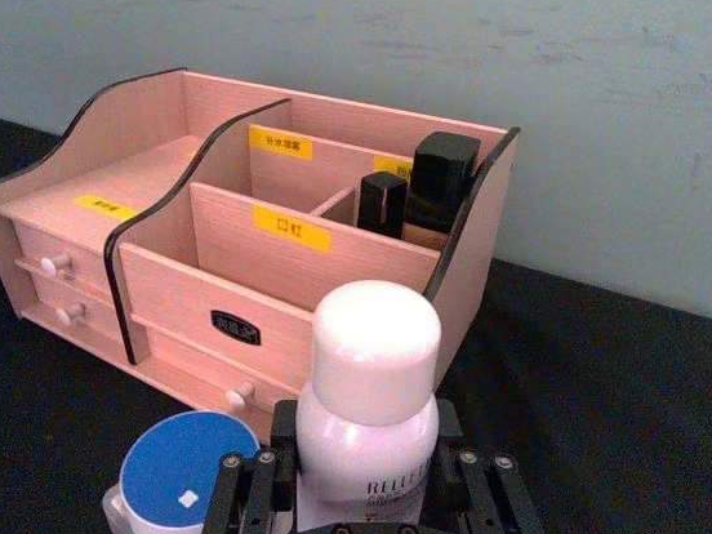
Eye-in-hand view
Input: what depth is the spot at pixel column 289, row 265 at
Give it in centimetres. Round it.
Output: Around 29 centimetres
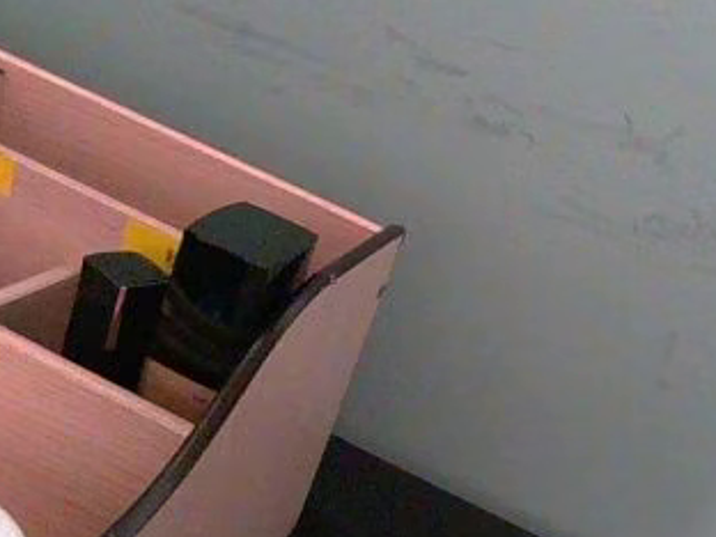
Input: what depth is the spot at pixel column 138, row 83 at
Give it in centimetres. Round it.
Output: Around 45 centimetres
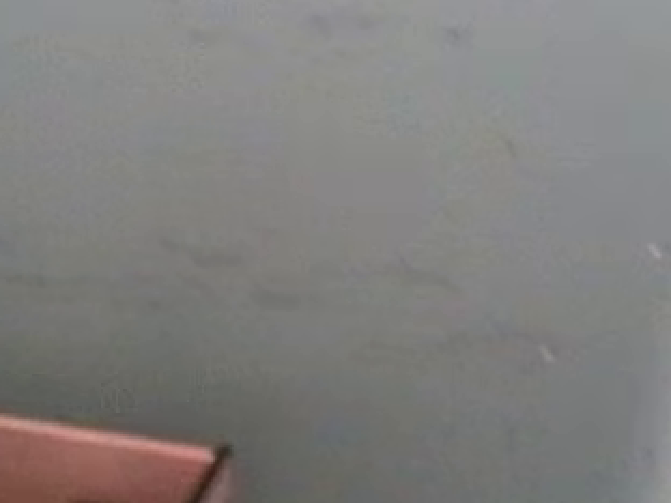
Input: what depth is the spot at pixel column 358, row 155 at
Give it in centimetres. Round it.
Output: Around 37 centimetres
